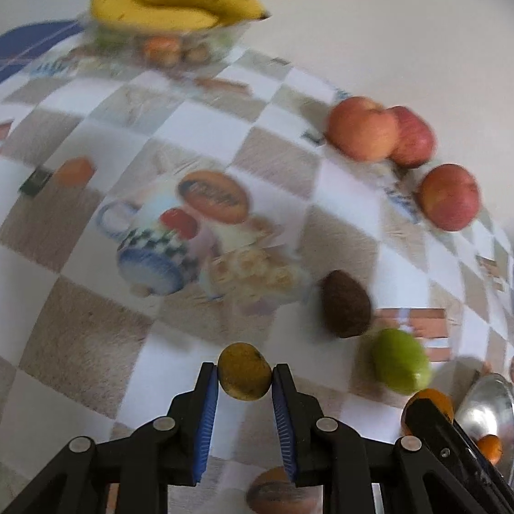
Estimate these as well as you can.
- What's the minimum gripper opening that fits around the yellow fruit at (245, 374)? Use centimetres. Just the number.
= 2.2
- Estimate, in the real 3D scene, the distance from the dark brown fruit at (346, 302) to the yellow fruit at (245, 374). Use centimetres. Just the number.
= 8.2
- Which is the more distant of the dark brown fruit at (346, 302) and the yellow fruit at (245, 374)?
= dark brown fruit
